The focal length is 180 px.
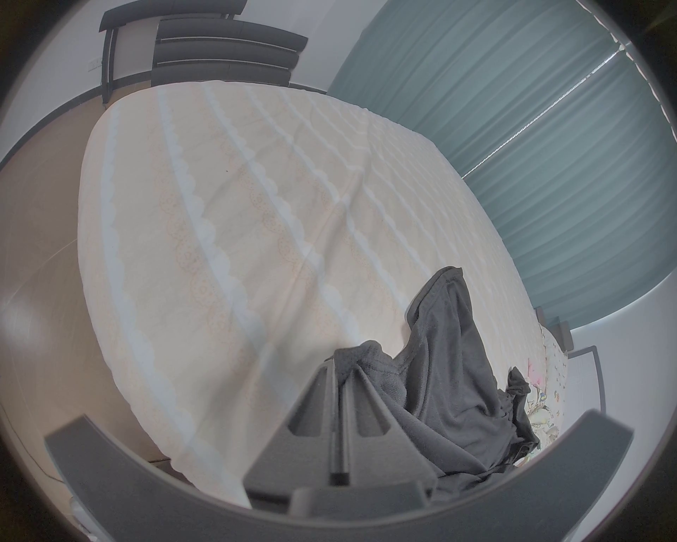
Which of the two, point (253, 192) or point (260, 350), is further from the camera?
point (253, 192)

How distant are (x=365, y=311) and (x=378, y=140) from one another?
44.1 cm

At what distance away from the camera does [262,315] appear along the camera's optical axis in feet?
0.413

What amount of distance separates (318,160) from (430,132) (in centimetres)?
155.8

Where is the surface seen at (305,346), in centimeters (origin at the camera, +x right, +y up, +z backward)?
(-2.5, -5.8, -13.2)

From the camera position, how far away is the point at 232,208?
0.473ft

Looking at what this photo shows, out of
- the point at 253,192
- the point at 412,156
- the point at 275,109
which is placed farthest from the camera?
the point at 412,156

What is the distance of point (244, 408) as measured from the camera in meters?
0.094

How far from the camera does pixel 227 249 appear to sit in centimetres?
13.0

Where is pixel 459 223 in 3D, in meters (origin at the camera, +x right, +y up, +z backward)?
(0.338, 0.132, -0.443)

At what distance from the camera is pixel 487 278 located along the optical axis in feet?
1.335

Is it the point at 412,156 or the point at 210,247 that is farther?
the point at 412,156

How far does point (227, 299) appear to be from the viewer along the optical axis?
0.117 metres

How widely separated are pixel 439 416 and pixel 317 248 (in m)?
0.225

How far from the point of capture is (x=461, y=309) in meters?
0.245

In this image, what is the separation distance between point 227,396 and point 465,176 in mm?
1710

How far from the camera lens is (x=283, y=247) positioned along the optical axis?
156 millimetres

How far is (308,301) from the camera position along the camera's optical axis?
14.8cm

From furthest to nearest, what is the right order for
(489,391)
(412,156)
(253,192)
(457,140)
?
(457,140)
(412,156)
(489,391)
(253,192)

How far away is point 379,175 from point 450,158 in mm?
1392

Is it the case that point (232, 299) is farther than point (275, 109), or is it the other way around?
point (275, 109)

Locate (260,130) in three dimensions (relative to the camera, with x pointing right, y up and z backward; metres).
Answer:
(-0.108, 0.194, -0.204)

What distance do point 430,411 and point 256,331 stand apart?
0.594 feet
